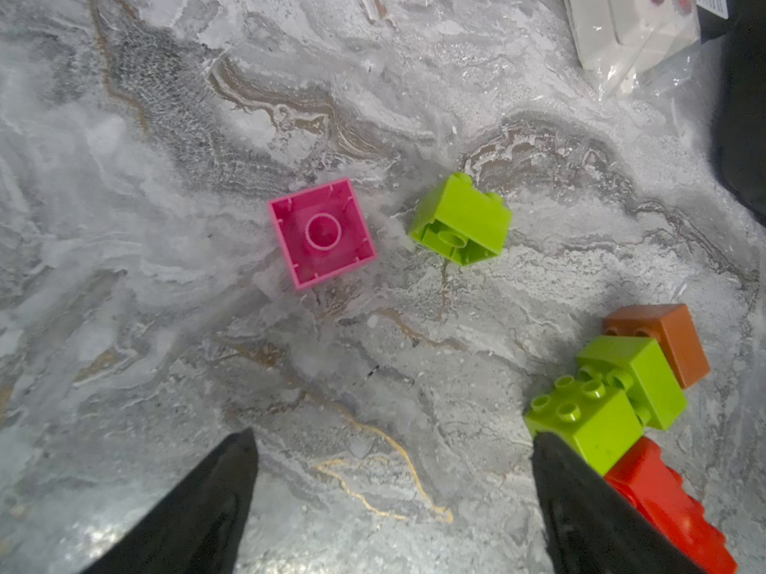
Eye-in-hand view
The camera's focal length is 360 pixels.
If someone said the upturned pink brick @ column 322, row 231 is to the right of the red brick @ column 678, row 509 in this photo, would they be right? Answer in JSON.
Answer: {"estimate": "no"}
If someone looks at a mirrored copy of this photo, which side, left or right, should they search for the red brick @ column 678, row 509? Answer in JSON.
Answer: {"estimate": "left"}
